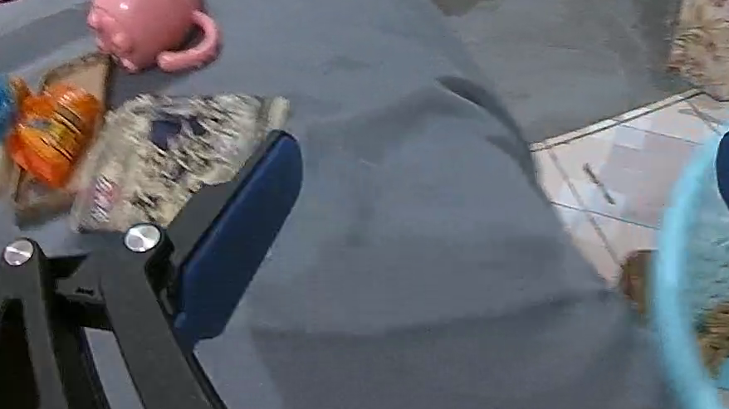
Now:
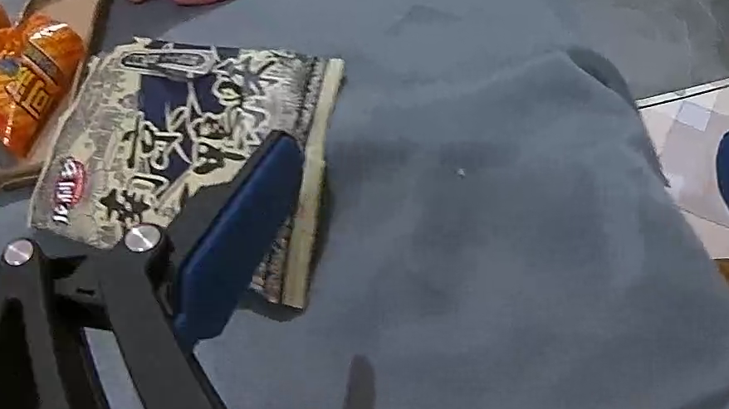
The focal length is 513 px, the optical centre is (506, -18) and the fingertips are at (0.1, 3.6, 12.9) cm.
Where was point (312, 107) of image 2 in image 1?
[267, 129]
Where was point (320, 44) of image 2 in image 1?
[270, 89]
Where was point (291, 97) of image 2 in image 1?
[254, 123]
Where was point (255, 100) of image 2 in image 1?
[230, 127]
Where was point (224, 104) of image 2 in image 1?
[210, 130]
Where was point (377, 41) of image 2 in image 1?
[310, 84]
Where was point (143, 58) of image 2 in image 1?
[147, 107]
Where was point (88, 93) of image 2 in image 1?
[111, 135]
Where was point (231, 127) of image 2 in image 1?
[216, 145]
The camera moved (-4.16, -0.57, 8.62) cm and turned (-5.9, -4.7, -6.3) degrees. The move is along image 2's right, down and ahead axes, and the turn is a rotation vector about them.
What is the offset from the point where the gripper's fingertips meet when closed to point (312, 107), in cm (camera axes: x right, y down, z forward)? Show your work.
In image 1: (267, 129)
Lens distortion: too large to triangulate
Depth by eye ≈ 16.6 cm
Right of the camera ≈ -6.8 cm
Down from the camera ≈ 4.4 cm
Offset = (right, down, depth) - fingertips = (-6.8, 4.4, 16.6) - (0.1, 3.6, 12.9) = (-6.9, 0.8, 3.7) cm
Would closing now pinch that exact spot? no
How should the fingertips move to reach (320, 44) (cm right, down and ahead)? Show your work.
In image 1: (270, 89)
Lens distortion: too large to triangulate
Depth by eye ≈ 20.5 cm
Right of the camera ≈ -7.8 cm
Down from the camera ≈ 2.6 cm
Offset = (right, down, depth) - fingertips = (-7.8, 2.6, 20.5) - (0.1, 3.6, 12.9) = (-7.9, -1.0, 7.6) cm
Would closing now pinch that exact spot? no
